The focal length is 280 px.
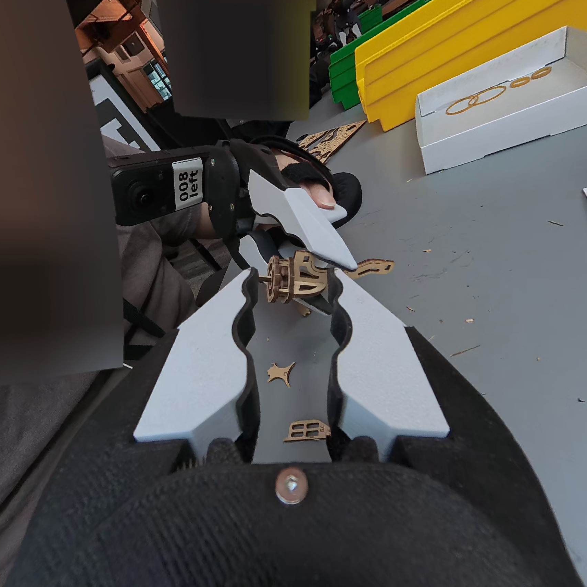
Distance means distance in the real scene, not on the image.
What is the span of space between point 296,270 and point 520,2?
47.3 centimetres

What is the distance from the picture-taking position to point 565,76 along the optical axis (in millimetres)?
313

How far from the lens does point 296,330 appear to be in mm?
256

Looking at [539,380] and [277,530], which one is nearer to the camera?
[277,530]

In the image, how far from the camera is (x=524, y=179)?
9.54 inches

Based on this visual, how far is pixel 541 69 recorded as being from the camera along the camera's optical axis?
348 millimetres

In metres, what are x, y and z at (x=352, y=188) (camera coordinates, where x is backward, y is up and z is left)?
(-0.351, 0.134, -0.075)

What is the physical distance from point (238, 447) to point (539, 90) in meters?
0.492

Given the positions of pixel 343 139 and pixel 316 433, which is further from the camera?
pixel 343 139

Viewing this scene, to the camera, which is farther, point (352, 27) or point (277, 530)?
point (352, 27)

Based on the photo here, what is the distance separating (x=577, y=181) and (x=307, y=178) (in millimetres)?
214

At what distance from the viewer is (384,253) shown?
26.8cm

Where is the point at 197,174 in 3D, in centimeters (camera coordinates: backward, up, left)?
(-22.9, 9.8, 8.0)

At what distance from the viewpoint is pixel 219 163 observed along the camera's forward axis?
0.216 m

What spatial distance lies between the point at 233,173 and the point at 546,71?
430 mm

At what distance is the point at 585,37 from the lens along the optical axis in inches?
11.66

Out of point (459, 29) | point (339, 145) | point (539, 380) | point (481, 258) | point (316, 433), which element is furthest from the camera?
point (339, 145)

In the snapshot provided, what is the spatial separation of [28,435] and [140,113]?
0.799 metres

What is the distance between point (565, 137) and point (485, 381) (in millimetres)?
258

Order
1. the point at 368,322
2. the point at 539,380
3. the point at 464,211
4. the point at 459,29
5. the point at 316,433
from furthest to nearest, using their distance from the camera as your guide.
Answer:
the point at 459,29 > the point at 464,211 > the point at 316,433 > the point at 539,380 > the point at 368,322

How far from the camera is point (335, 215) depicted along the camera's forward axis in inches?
7.57

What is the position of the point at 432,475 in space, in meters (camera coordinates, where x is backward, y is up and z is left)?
(-0.055, -0.036, -0.028)

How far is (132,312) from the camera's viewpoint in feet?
0.893
